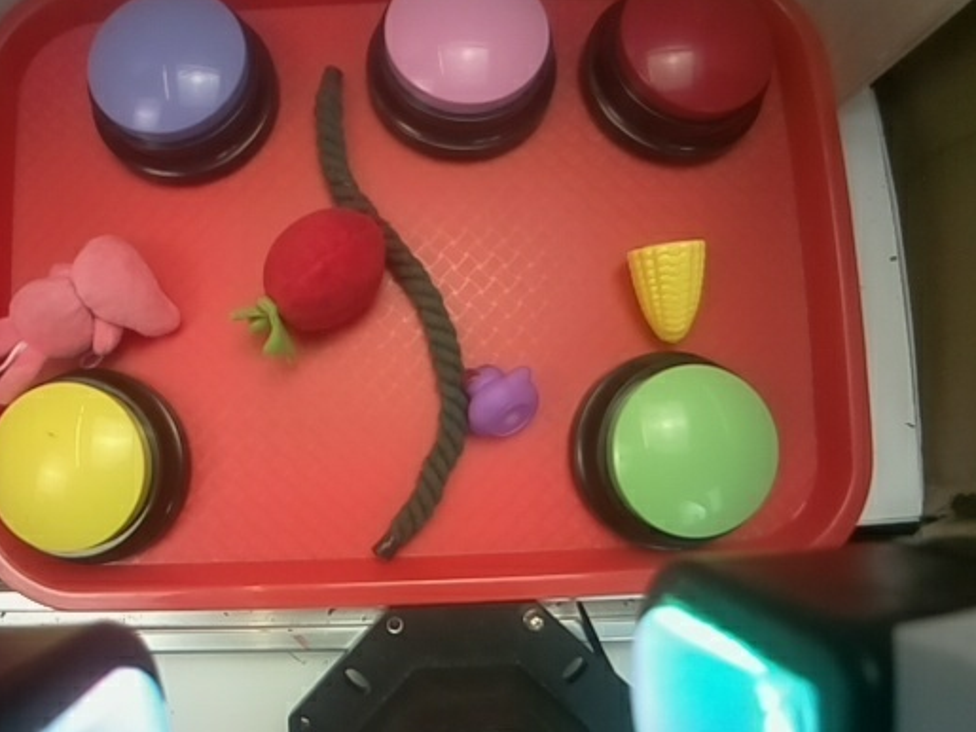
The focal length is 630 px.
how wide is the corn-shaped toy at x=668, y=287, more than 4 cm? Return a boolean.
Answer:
false
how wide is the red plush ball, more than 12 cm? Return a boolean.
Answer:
false
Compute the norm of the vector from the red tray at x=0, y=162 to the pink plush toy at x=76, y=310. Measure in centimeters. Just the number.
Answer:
9.9
